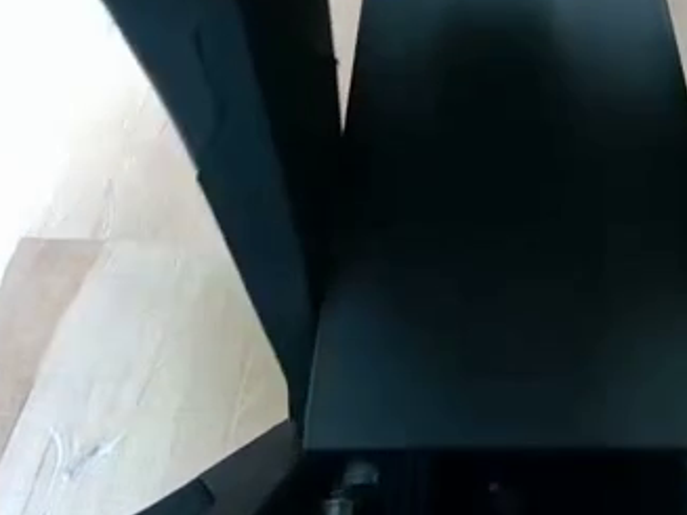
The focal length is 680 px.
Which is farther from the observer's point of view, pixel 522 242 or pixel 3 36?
pixel 3 36

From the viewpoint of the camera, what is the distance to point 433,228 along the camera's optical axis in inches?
3.45

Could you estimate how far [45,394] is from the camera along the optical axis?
0.14 meters

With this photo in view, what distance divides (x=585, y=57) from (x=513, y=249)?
0.04 metres

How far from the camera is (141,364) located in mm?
138

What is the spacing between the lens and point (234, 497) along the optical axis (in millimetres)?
70

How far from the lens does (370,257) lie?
0.09m

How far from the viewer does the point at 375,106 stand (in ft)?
0.33

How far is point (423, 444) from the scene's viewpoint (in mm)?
72

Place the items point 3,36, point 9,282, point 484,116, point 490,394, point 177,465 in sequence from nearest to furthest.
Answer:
point 490,394
point 484,116
point 177,465
point 9,282
point 3,36

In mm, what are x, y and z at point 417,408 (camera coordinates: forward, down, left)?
(75, 17, -8)

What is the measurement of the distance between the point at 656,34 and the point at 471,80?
0.03 metres

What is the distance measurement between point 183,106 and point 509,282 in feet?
0.14

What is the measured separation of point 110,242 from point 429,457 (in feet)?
0.34

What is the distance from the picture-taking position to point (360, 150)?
9.7cm

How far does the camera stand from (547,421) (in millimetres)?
71

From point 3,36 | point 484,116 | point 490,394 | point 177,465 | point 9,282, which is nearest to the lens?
point 490,394

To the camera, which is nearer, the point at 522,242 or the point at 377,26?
the point at 522,242

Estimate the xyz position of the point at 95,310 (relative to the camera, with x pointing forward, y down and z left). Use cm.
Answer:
(14.7, 1.1, 5.0)

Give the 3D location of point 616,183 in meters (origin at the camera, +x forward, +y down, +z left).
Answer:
(0.087, -0.010, -0.036)

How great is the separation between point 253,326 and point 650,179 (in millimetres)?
82

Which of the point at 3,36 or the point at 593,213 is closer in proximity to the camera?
the point at 593,213
